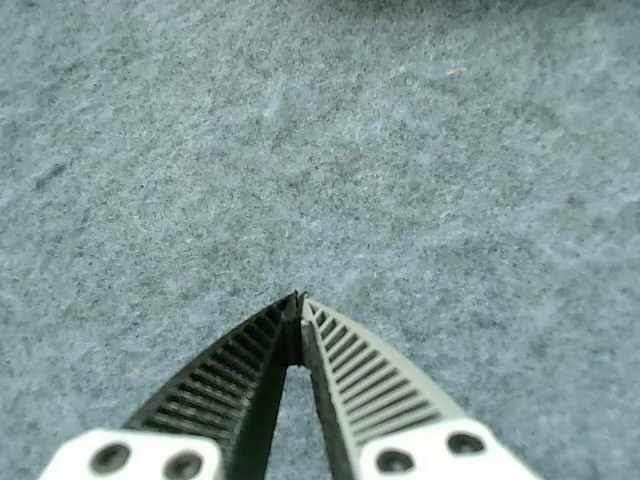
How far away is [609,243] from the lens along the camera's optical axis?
127 millimetres

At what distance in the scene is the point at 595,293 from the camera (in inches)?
4.96

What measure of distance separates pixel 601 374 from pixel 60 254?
17.9 cm

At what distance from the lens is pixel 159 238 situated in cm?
15.7

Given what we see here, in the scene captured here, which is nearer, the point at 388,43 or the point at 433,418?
the point at 433,418

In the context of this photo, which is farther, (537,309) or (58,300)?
(58,300)

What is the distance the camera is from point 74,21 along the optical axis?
175mm

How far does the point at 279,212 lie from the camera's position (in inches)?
5.85

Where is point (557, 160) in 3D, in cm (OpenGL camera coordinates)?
(6.9, 2.3, -13.2)

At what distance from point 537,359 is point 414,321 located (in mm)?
35

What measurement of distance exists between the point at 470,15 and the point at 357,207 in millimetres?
70

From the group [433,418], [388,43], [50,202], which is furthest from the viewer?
[50,202]

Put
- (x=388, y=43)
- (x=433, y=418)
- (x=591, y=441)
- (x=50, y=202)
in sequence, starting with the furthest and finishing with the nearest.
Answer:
(x=50, y=202) → (x=388, y=43) → (x=591, y=441) → (x=433, y=418)

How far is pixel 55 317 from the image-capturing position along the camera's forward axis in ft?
0.533

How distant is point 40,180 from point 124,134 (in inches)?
1.50

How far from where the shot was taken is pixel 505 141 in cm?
13.6

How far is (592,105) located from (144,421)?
0.462 ft

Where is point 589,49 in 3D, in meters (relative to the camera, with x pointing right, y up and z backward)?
(0.080, 0.056, -0.133)

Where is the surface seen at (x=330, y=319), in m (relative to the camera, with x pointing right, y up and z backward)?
(0.003, -0.020, -0.111)

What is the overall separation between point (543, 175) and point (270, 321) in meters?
0.089

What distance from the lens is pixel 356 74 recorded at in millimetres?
148

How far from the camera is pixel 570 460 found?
0.123 metres
